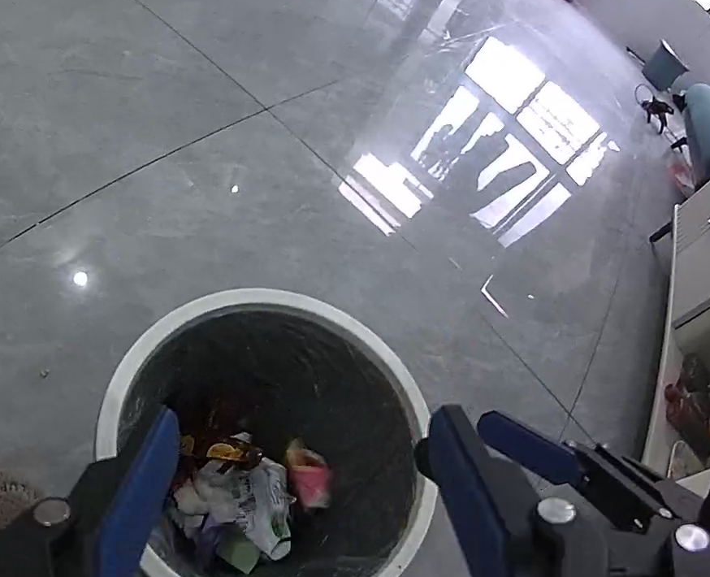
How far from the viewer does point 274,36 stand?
104.0 centimetres

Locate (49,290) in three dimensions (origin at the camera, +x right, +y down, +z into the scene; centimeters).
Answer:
(-38.8, 0.3, 55.4)

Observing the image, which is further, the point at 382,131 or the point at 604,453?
the point at 382,131

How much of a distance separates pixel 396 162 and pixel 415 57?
49.1 centimetres

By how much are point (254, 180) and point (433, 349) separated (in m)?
0.40

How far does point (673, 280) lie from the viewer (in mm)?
1015

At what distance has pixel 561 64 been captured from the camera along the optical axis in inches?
74.73

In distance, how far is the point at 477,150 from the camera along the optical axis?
1.15 meters

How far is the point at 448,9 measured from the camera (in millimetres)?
1620

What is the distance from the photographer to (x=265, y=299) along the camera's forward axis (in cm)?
38.3

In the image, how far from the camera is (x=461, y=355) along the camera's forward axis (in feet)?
2.66

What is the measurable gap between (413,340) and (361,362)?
382 mm

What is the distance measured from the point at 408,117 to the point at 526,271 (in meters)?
0.43

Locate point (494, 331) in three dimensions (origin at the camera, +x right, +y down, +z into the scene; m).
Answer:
(0.251, 0.076, 0.874)

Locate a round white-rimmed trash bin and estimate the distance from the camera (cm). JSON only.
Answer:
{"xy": [397, 378], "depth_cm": 39.8}

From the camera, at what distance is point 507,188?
1132 millimetres

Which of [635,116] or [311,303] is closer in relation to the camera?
[311,303]

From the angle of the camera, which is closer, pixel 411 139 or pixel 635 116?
pixel 411 139
